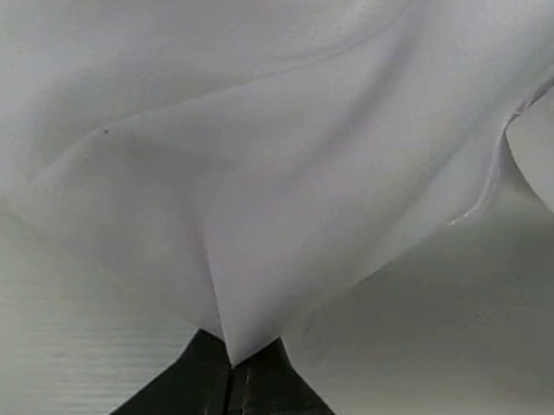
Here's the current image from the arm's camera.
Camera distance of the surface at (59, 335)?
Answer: Around 6.7 inches.
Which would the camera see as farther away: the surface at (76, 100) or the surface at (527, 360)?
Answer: I'd go with the surface at (527, 360).
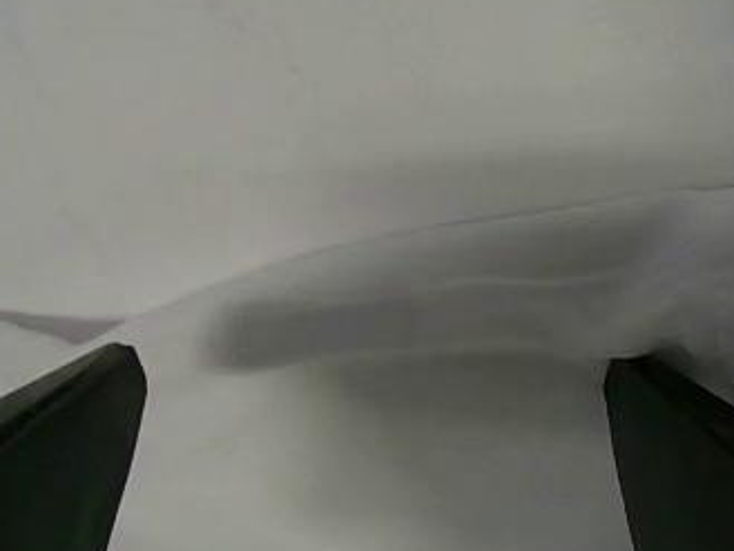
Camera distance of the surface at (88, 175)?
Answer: Around 7.7 inches.
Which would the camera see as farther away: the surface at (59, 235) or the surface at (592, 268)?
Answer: I'd go with the surface at (59, 235).
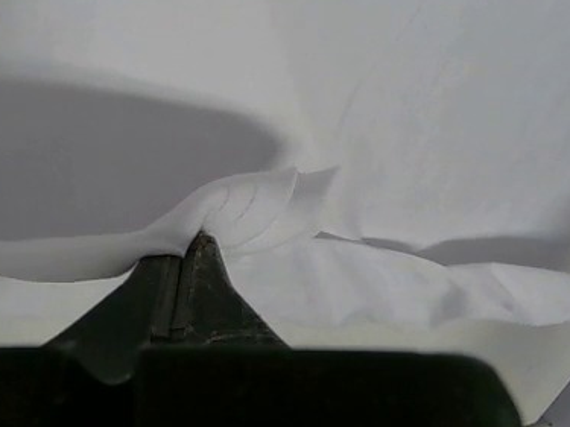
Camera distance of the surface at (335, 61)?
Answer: Around 10.8 inches.
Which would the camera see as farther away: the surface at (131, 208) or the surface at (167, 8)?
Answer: I'd go with the surface at (131, 208).
